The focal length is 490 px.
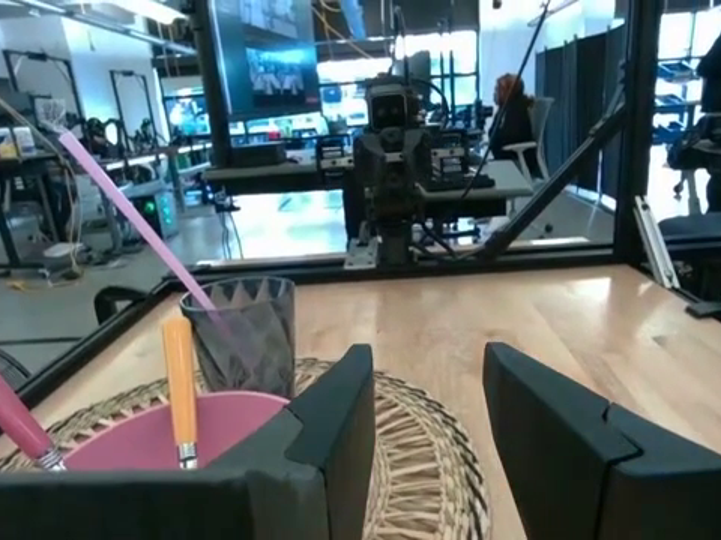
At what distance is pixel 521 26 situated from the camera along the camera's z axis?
14.129ft

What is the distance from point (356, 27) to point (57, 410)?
13.465 feet

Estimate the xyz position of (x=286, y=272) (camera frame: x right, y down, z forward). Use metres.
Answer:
(-0.118, 0.004, 0.785)

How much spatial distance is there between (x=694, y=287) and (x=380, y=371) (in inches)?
21.96

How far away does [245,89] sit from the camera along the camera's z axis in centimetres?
118.3

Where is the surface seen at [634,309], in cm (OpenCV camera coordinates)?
(33.2, 4.8, 57.3)

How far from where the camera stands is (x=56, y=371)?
0.524 m

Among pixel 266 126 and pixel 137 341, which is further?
pixel 266 126

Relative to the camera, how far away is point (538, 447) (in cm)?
7.6

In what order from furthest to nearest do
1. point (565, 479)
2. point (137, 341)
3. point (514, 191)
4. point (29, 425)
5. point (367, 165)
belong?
1. point (514, 191)
2. point (137, 341)
3. point (367, 165)
4. point (29, 425)
5. point (565, 479)

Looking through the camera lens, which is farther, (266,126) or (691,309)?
(266,126)

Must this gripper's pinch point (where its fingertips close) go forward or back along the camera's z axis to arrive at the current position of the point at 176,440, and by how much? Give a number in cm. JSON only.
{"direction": "forward", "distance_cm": 19.0}

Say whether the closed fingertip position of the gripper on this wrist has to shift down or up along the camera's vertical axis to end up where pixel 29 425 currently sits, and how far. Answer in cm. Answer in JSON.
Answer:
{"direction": "down", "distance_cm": 6.2}

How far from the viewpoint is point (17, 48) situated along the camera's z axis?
4731mm

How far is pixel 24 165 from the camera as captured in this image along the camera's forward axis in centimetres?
387.0

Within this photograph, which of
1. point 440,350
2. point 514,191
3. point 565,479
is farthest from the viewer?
point 514,191

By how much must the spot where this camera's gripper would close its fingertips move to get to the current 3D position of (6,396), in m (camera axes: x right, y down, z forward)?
(-0.201, 0.047, 0.153)

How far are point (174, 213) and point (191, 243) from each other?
32.28 inches

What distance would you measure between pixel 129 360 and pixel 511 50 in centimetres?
463.6

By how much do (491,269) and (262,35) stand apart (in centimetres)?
90.6

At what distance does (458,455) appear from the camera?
0.355 meters

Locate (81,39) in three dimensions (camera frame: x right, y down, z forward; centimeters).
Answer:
(-276.9, -229.6, 494.4)

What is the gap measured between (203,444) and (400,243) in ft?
1.628

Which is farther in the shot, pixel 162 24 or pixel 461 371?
pixel 162 24

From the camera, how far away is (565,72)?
4.303 meters

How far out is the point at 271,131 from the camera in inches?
52.42

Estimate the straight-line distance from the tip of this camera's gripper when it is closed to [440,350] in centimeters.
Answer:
42.5
